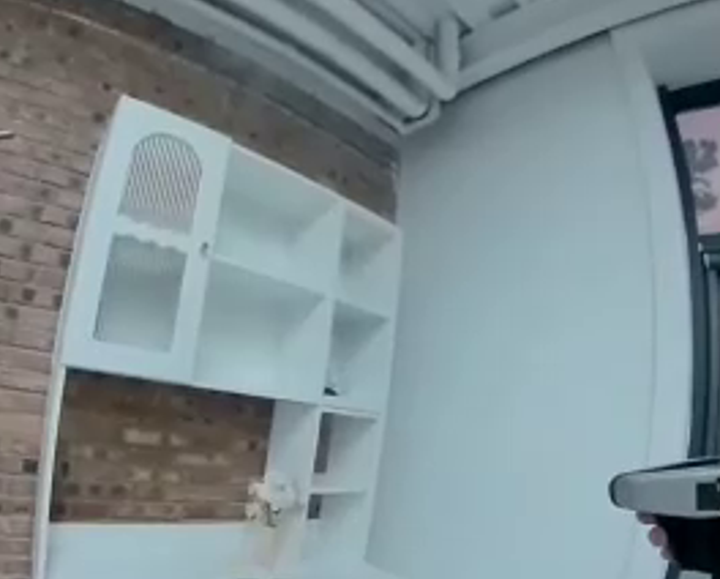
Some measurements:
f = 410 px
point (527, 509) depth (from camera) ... 1.22 m.
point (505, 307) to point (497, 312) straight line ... 0.04 m.
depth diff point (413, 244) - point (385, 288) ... 0.44 m.
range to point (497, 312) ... 1.56 m.
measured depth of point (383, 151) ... 2.08 m.
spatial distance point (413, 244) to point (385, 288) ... 0.51 m.
